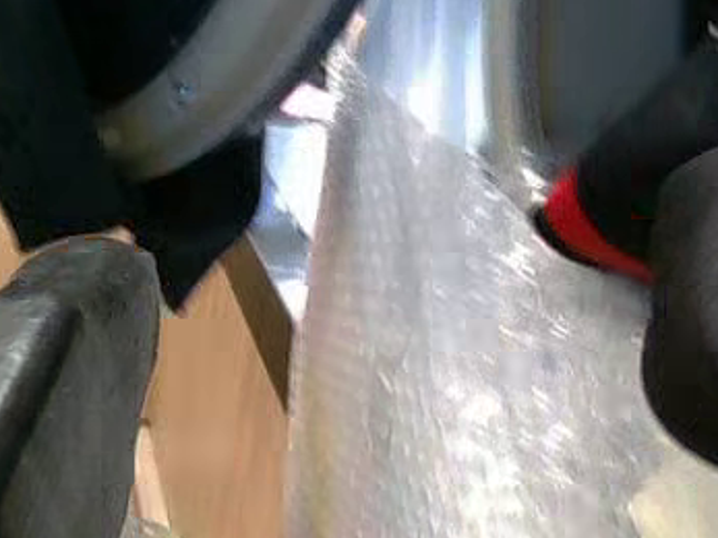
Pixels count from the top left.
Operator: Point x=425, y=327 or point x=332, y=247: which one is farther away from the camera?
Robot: Point x=332, y=247
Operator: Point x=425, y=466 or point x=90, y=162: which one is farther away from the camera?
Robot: Point x=90, y=162
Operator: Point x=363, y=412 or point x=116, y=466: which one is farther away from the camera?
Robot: Point x=363, y=412
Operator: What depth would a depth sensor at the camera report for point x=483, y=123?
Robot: ~26 centimetres
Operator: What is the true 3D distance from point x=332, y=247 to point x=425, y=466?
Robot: ~12 centimetres
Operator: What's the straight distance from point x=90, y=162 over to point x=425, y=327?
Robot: ~15 centimetres
